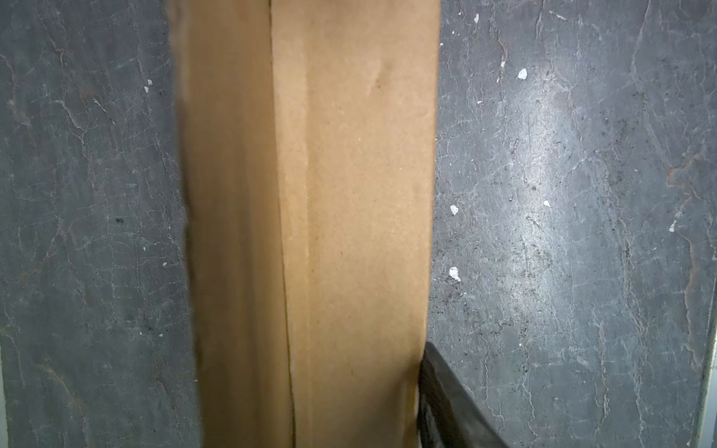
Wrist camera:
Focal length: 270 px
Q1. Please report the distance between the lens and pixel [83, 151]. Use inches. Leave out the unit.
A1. 10.9

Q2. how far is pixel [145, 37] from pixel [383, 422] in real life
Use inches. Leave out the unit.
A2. 13.7

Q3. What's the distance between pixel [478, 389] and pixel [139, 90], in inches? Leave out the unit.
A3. 16.3

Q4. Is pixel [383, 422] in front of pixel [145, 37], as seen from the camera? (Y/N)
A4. Y

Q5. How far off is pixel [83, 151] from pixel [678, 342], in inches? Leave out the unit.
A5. 22.1

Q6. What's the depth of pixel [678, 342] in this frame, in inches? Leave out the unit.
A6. 8.9

